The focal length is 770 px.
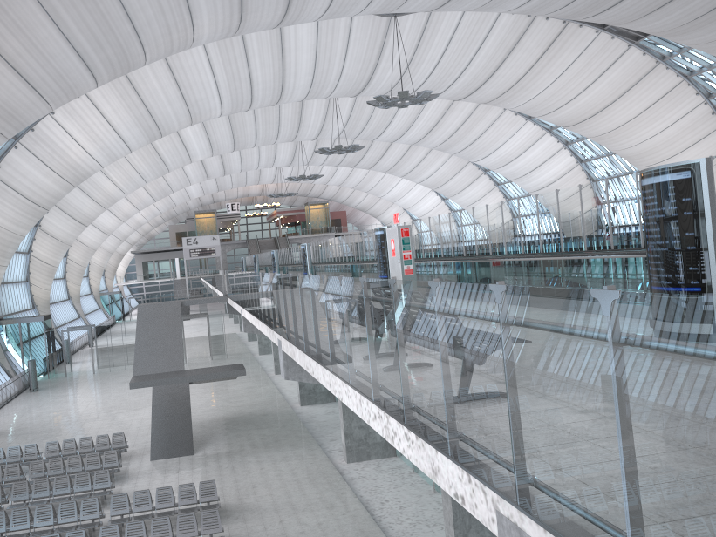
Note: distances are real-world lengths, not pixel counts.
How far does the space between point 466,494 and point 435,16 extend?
42260 millimetres

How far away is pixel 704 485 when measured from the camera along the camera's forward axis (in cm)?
231

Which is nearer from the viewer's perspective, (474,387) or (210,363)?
(474,387)

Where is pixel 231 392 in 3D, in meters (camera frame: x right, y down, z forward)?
(-6.21, 6.09, 37.99)

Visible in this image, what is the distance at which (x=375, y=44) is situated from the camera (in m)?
44.8

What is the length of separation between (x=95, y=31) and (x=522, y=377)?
86.9ft

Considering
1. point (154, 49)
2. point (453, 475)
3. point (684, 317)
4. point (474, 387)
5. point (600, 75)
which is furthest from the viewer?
point (600, 75)

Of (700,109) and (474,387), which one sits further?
(700,109)

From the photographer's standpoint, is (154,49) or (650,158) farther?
(650,158)

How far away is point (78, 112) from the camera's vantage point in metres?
41.2

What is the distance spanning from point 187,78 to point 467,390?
4157 cm

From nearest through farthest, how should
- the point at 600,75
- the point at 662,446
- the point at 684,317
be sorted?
the point at 684,317
the point at 662,446
the point at 600,75

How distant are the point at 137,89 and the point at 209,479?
1026 inches

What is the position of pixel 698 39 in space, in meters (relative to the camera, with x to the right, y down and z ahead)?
(16.46, -11.09, 37.55)

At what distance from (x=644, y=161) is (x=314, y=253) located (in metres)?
25.2

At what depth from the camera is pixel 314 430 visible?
1126 inches

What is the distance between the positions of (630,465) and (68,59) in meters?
28.0

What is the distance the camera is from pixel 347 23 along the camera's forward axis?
4278 centimetres

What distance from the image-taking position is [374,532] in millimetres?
17469

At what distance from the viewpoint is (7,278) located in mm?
54123

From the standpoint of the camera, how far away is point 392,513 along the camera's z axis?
18.9m

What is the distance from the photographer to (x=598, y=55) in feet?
155

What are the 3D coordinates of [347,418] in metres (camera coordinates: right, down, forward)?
(-0.32, 4.55, 23.69)
